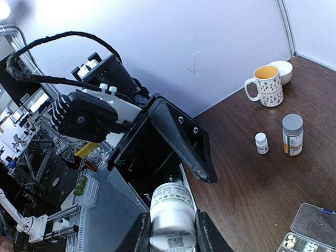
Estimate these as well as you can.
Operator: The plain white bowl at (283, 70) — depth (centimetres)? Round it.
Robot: approximately 55 centimetres
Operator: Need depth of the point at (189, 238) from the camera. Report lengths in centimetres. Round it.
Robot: approximately 8 centimetres
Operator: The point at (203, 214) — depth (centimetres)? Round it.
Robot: approximately 9 centimetres
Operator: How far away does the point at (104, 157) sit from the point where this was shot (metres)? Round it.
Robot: approximately 0.83 metres
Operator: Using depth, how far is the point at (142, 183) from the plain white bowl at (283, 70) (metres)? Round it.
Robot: approximately 0.64 metres
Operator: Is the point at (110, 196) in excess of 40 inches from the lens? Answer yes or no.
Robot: no
